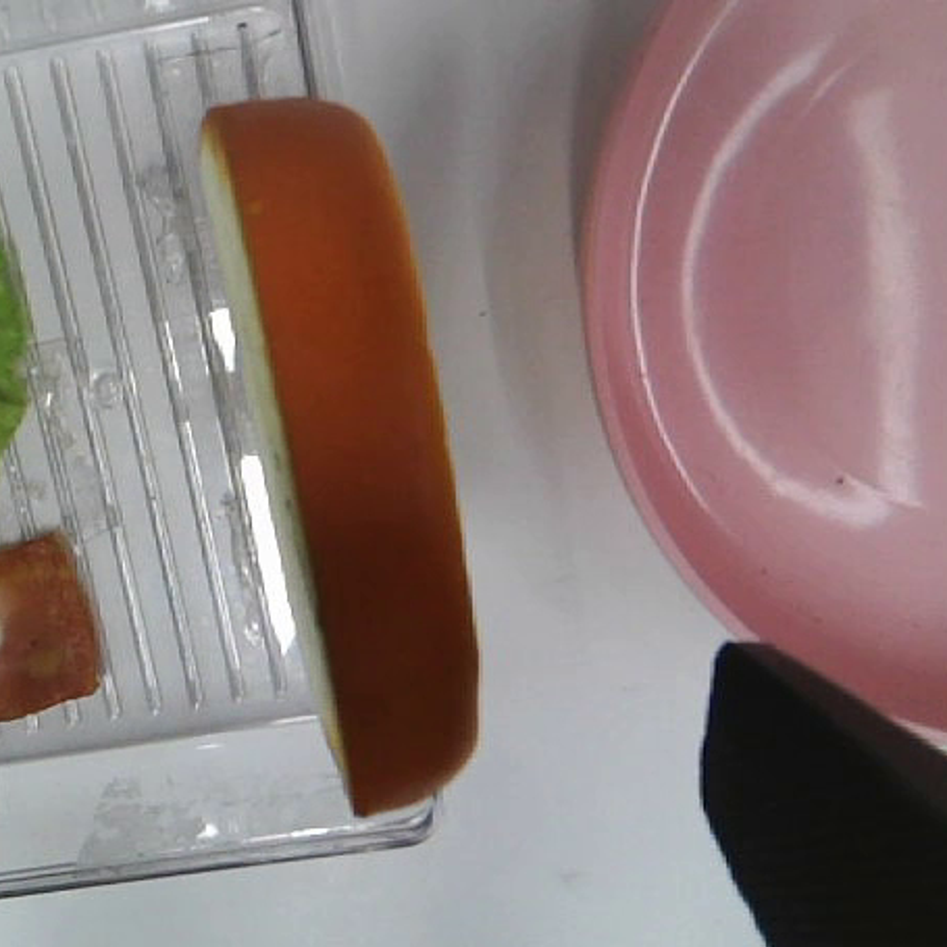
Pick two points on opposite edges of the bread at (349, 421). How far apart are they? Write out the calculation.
Physical size ~ 8.9 cm
Opposite edges: (283, 100), (428, 799)
Size in pixels = sqrt((428 - 283)**2 + (799 - 100)**2) = 714 px
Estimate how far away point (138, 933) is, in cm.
27.9
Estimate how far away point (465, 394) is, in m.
0.249
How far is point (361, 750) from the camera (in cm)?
12.4
